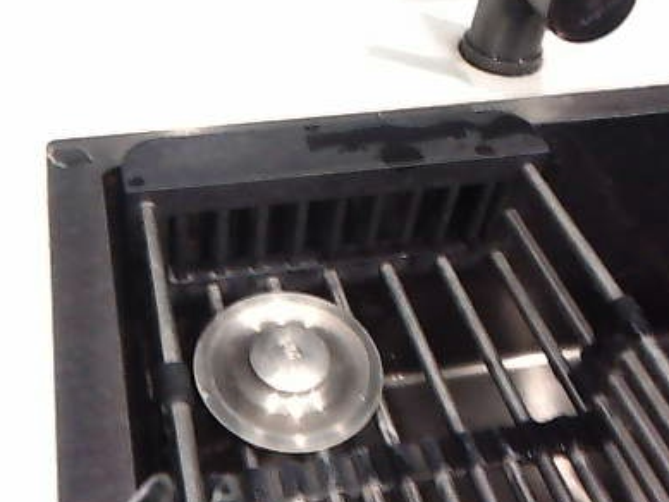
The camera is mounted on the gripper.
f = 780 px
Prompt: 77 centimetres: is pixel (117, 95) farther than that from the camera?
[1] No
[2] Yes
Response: [1] No

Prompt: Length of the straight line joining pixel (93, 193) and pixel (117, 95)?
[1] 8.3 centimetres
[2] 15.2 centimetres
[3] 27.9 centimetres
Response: [1] 8.3 centimetres

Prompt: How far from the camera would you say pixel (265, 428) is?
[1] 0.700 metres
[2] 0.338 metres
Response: [2] 0.338 metres

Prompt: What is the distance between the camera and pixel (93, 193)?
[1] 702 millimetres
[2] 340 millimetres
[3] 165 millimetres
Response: [2] 340 millimetres

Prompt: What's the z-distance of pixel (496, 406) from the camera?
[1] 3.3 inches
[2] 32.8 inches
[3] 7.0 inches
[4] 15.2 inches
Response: [4] 15.2 inches

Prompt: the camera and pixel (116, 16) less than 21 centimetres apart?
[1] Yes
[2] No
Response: [2] No

